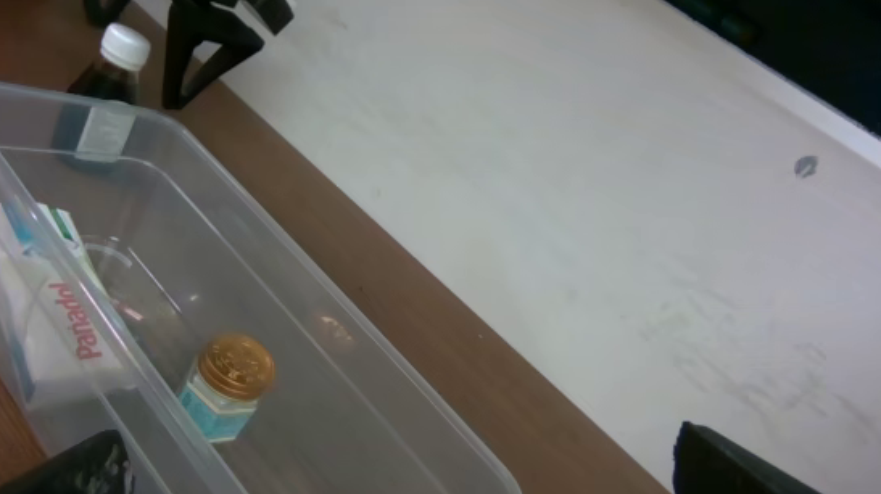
To line up with the gripper, the pale blue label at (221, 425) should be shifted sideways, as seen in the image, to the right.
the on-screen vertical direction for getting the shiny embossed gold lid to the container at (353, 477) is down
Side of the gripper the container at (353, 477) is on (as seen in the image): left
Horizontally, the gripper falls on this side of the shiny embossed gold lid in the photo: right
